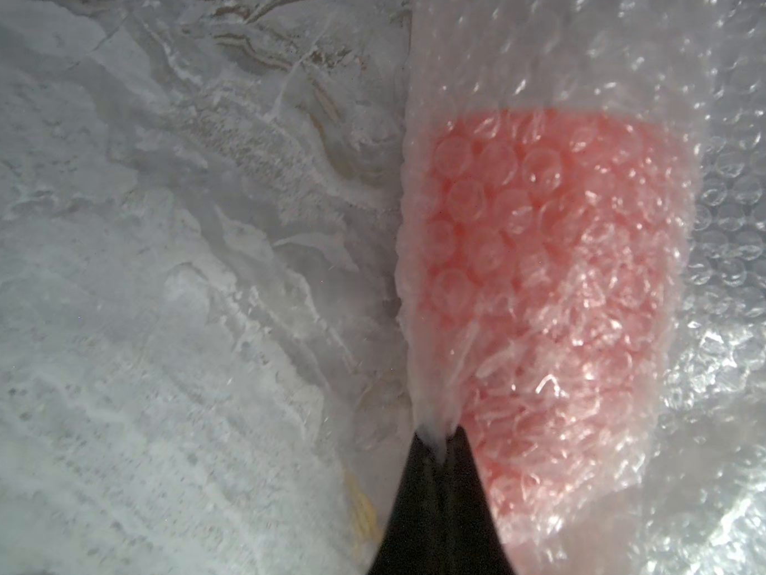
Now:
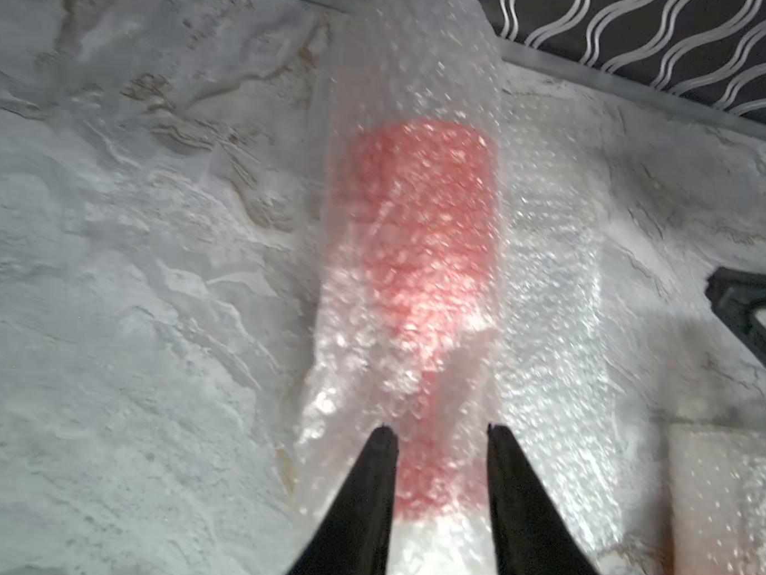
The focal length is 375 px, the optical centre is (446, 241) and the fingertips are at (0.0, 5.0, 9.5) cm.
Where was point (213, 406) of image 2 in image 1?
[271, 404]
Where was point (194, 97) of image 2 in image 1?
[273, 0]
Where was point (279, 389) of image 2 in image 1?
[353, 394]
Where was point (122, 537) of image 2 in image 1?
[153, 556]
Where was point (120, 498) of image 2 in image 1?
[154, 506]
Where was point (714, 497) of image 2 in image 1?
out of view
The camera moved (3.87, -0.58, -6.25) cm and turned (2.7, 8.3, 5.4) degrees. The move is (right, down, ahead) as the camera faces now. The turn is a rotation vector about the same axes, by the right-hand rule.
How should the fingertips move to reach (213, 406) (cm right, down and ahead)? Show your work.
Match in image 1: (271, 404)
Lens distortion: small
Corrected for the turn = (271, 404) rotated by (-2.7, -8.3, -5.4) degrees = (214, 460)
Shift in y = 460 - 406 = 54 px
Pixels from centre = 460 - 241 = 219 px
Depth = (focal length * move down - pixels from centre * move ahead) / shift = (375 * (-0.58) - 219 * (-6.25)) / 54 = (-217.5 - (-1368.75)) / 54 = 1151.25 / 54 = 21.3 cm
Right of the camera: about -13.2 cm
Down from the camera: about 8.8 cm
Offset = (right, down, depth) - fingertips = (-13.2, 8.8, 21.3) - (0.0, 5.0, 9.5) = (-13.2, 3.8, 11.8) cm
Is that point where the fingertips would close? no
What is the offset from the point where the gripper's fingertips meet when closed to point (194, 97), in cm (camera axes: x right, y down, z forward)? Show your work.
Match in image 1: (273, 0)
Lens distortion: small
Corrected for the turn = (273, 0) rotated by (-2.7, -8.3, -5.4) degrees = (185, 26)
Shift in y = 26 - 97 = -71 px
Pixels from centre = 26 - 241 = -215 px
Depth = (focal length * move down - pixels from centre * move ahead) / shift = (375 * (-0.58) - (-215) * (-6.25)) / (-71) = (-217.5 - 1343.75) / (-71) = -1561.25 / (-71) = 22.0 cm
Right of the camera: about -14.8 cm
Down from the camera: about -7.9 cm
Offset = (right, down, depth) - fingertips = (-14.8, -7.9, 22.0) - (0.0, 5.0, 9.5) = (-14.8, -12.9, 12.5) cm
Is that point where the fingertips would close? no
